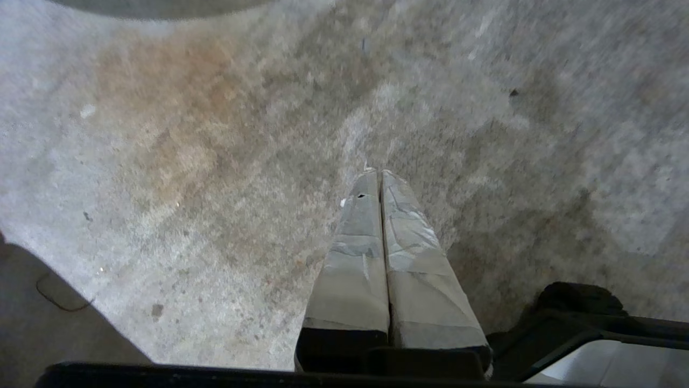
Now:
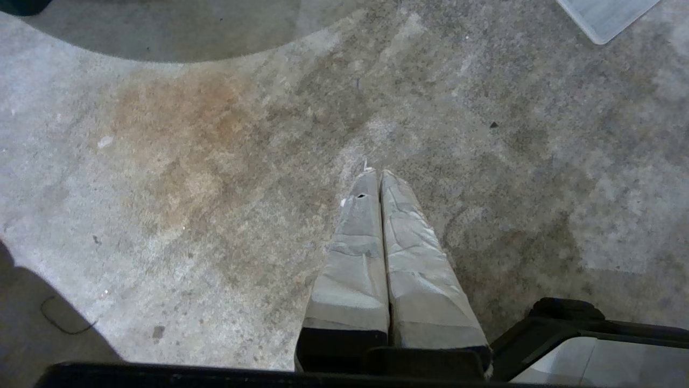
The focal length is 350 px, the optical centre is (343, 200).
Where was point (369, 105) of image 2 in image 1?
[376, 70]
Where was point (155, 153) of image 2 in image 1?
[143, 124]
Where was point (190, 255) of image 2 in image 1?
[186, 233]
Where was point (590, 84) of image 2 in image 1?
[627, 45]
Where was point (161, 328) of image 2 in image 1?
[160, 307]
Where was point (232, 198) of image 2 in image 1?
[228, 173]
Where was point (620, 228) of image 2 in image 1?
[645, 207]
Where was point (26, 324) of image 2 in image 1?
[23, 300]
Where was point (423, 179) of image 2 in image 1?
[434, 153]
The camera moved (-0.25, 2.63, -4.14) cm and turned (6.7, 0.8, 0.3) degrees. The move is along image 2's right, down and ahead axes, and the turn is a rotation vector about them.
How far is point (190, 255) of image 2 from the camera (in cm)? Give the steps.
In image 1: (186, 233)
Lens distortion: small
With the camera's turn undone = (186, 233) rotated by (-6.7, -0.8, -0.3) degrees = (177, 276)
Parallax in y = 276 - 255 = 21 px
Pixels from centre = 276 - 200 = 76 px
Depth = (focal length * move down - pixels from centre * move ahead) / parallax = (350 * 2.63 - 76 * (-4.14)) / 21 = (920.5 - (-314.64)) / 21 = 1235.14 / 21 = 58.8 cm
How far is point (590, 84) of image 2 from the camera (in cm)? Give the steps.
In image 1: (627, 45)
Lens distortion: small
With the camera's turn undone = (627, 45) rotated by (-6.7, -0.8, -0.3) degrees = (606, 92)
Parallax in x = 606 - 590 = 16 px
Pixels from centre = 606 - 343 = 263 px
Depth = (focal length * move right - pixels from centre * move ahead) / parallax = (350 * (-0.25) - 263 * (-4.14)) / 16 = (-87.5 - (-1088.82)) / 16 = 1001.32 / 16 = 62.6 cm
